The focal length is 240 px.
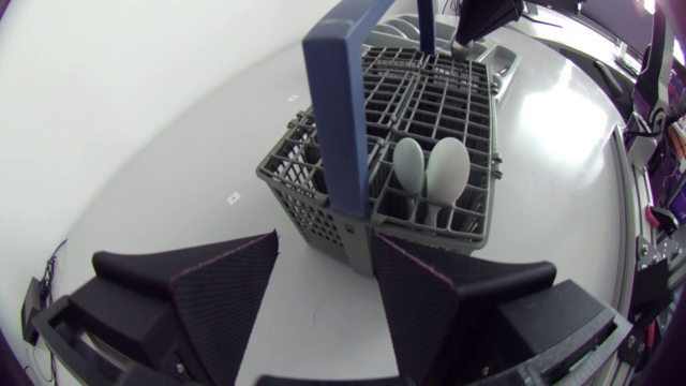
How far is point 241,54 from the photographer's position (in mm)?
583

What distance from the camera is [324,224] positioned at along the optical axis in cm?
16.1

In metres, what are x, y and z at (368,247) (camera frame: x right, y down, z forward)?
(0.021, 0.043, 0.141)

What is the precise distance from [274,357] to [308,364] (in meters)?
0.032

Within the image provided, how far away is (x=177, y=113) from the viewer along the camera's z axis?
51.9 centimetres

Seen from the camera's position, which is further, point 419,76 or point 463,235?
point 419,76

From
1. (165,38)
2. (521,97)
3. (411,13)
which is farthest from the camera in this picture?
(411,13)

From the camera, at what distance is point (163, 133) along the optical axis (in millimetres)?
491

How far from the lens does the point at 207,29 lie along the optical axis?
1.551ft

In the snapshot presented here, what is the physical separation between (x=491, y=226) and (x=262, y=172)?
9.20 inches

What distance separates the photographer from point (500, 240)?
0.671 ft

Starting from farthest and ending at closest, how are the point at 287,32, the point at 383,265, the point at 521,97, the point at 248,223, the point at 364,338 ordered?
the point at 287,32
the point at 521,97
the point at 248,223
the point at 364,338
the point at 383,265

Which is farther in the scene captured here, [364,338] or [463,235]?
[364,338]

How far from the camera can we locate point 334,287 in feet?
0.700

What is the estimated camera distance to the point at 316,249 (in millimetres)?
242

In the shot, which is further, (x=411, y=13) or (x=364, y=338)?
(x=411, y=13)

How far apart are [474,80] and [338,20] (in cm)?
16.0

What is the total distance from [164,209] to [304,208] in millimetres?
298

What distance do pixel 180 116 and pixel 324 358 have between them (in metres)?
0.609

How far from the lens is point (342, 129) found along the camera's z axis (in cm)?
10.0

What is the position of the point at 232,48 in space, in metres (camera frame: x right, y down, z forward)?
(-0.273, -0.341, 0.554)

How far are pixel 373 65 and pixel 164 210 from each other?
0.364 m

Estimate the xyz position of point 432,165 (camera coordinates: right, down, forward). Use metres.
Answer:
(0.048, -0.004, 0.110)
